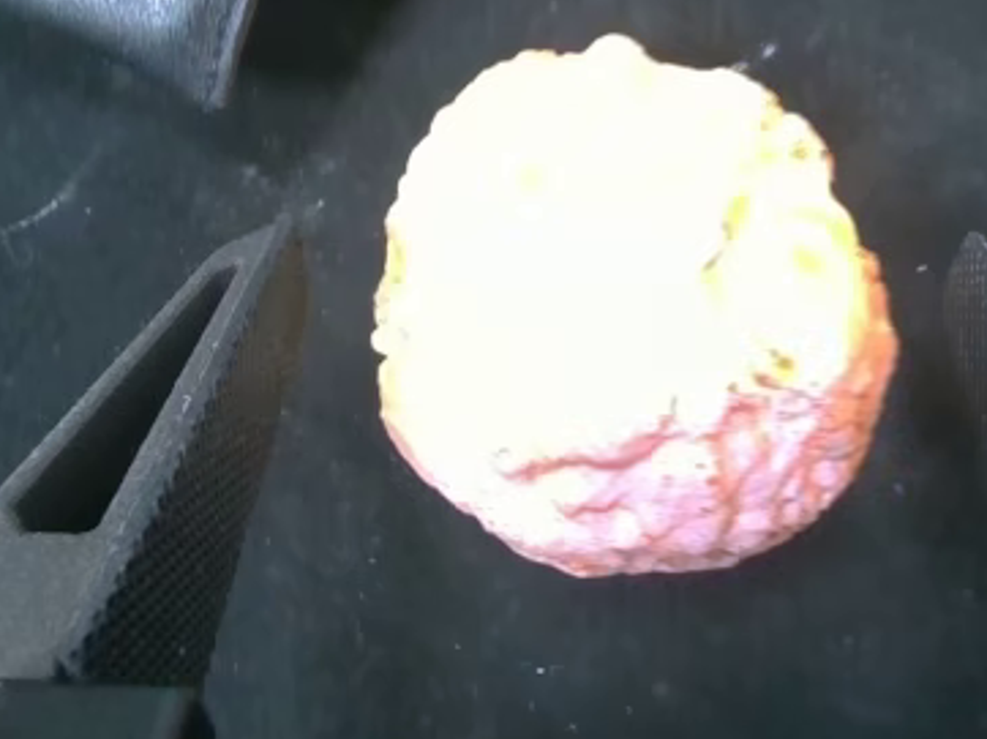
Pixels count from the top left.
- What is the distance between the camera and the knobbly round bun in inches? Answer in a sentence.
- The depth is 4.1 in.
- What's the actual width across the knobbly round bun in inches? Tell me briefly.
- About 2.8 in.
